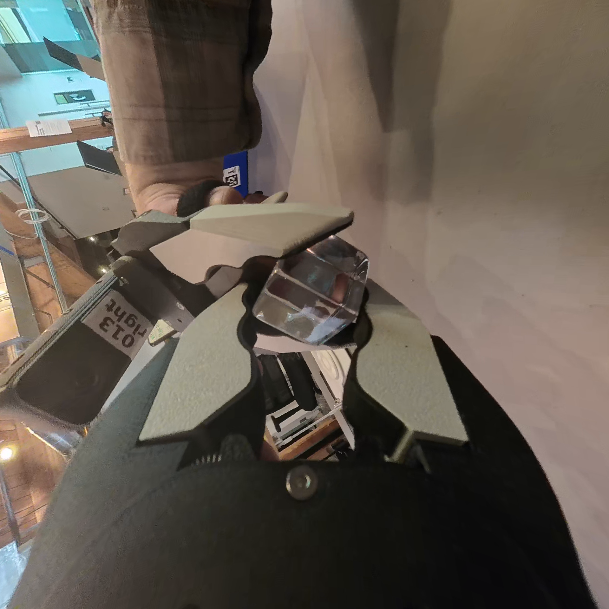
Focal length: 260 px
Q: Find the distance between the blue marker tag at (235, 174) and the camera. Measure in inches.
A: 16.7 in
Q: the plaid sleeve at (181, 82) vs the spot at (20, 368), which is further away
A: The plaid sleeve at (181, 82)
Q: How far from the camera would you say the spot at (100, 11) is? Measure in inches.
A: 6.0 in
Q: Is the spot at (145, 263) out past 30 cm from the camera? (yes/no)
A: No
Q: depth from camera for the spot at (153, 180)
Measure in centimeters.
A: 19.3 cm
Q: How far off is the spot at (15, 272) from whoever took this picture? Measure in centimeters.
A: 296.8 cm
